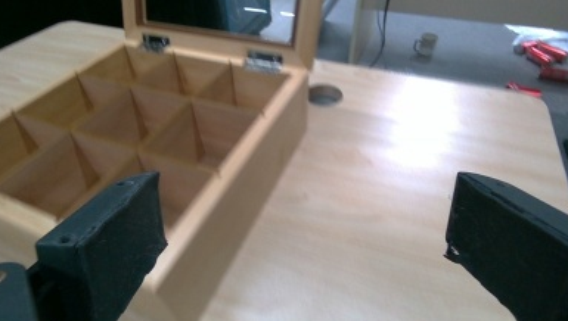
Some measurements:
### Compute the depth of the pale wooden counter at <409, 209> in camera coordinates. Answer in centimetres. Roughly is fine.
Approximately 27 centimetres.

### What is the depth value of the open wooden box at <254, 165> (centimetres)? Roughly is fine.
Close to 24 centimetres.

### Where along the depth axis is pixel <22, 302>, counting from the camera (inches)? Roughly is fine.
That's 2 inches.

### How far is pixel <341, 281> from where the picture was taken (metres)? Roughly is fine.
Its depth is about 0.23 metres.

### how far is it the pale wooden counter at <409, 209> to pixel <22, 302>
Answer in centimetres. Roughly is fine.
Straight line: 27 centimetres.

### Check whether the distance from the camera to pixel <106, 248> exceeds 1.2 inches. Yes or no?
yes

